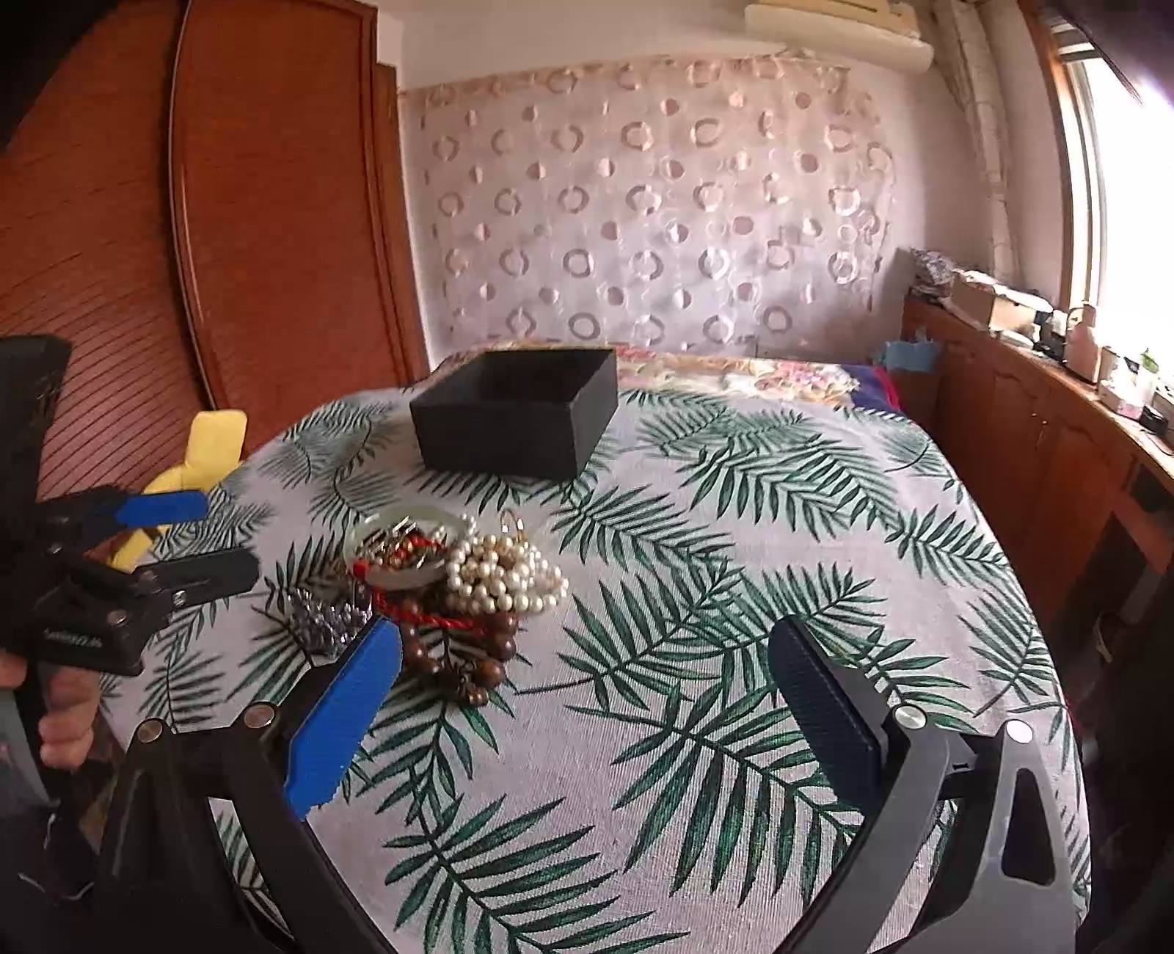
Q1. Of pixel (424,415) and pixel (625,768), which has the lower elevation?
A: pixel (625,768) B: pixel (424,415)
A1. A

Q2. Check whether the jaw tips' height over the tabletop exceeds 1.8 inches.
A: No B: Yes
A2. B

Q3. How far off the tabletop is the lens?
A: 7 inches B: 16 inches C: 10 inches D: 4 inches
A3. A

